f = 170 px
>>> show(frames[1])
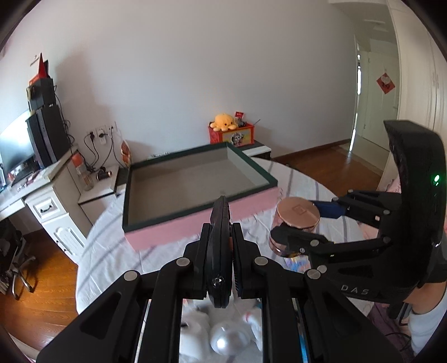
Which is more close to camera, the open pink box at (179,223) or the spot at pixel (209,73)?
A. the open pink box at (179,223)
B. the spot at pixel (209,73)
A.
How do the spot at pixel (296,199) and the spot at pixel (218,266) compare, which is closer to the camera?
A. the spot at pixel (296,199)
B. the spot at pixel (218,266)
B.
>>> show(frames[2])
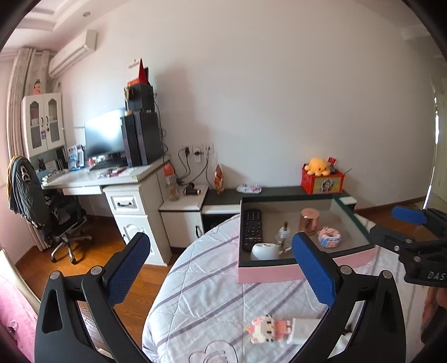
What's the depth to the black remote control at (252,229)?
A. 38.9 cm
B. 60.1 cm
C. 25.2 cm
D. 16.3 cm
A.
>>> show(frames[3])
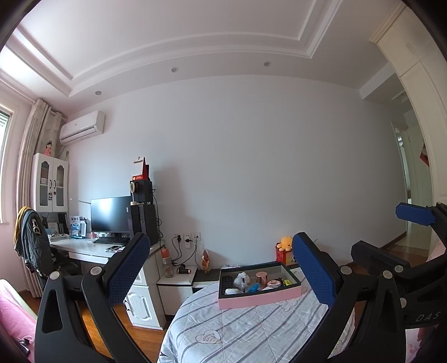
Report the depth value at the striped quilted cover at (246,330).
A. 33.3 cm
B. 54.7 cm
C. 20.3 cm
A.
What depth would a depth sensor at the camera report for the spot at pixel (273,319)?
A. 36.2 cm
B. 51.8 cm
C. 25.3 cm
A.
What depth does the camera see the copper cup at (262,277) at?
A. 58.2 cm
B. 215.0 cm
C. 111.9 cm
A.
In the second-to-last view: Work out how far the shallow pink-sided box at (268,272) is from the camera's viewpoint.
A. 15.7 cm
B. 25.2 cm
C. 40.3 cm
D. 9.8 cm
B.
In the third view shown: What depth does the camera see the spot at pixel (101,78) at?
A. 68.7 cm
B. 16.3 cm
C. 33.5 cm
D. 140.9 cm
D.
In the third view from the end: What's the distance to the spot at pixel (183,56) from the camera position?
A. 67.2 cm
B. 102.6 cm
B.
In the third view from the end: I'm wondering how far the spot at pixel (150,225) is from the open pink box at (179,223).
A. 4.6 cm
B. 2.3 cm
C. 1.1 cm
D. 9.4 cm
A.
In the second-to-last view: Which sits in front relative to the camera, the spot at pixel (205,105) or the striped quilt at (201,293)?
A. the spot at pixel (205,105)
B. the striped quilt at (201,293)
B.
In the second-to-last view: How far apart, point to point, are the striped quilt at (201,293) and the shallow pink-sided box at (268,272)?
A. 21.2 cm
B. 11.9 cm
B.
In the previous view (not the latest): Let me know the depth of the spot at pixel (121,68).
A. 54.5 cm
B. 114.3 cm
B.
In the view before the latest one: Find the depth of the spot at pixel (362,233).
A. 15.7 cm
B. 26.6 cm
B.
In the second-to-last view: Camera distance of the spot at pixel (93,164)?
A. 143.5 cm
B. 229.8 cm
A.
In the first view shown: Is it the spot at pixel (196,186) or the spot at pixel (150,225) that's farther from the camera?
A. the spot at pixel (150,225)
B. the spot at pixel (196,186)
B.
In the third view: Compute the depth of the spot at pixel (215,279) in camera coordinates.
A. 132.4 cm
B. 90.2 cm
A.
